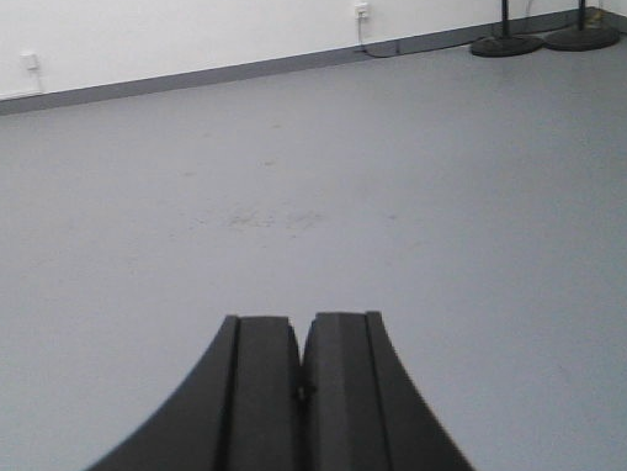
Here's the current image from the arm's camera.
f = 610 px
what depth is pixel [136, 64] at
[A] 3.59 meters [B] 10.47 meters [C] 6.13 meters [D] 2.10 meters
A
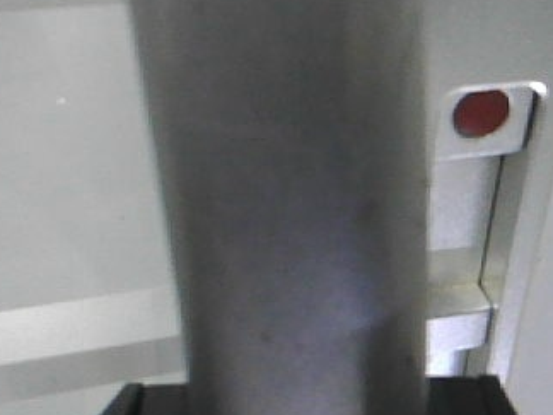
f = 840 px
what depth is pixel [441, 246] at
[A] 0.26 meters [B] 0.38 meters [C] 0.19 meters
A
